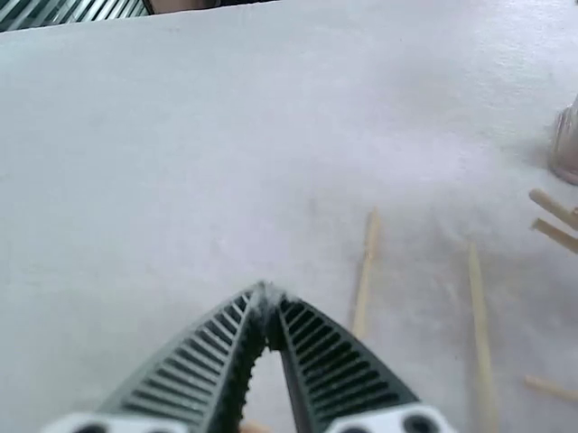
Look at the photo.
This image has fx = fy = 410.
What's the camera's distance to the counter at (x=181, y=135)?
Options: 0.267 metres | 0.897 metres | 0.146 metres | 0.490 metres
0.267 metres

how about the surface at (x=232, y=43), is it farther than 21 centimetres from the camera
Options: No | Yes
Yes

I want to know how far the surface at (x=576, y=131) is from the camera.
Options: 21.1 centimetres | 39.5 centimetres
21.1 centimetres

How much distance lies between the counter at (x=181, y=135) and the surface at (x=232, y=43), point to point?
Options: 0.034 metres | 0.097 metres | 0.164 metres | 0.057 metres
0.097 metres

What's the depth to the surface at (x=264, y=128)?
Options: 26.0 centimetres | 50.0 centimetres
26.0 centimetres

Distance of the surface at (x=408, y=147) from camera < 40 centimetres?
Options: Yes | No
Yes

